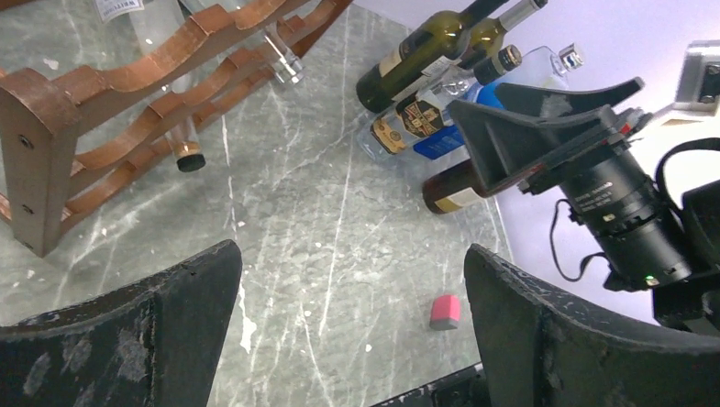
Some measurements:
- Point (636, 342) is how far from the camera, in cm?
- 6.0 cm
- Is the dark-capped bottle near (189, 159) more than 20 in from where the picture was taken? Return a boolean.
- False
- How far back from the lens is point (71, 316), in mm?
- 78 mm
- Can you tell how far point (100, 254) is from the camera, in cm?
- 39.4 cm
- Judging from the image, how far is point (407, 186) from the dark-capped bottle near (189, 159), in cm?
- 39.1 cm
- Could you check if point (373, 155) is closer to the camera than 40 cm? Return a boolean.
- False
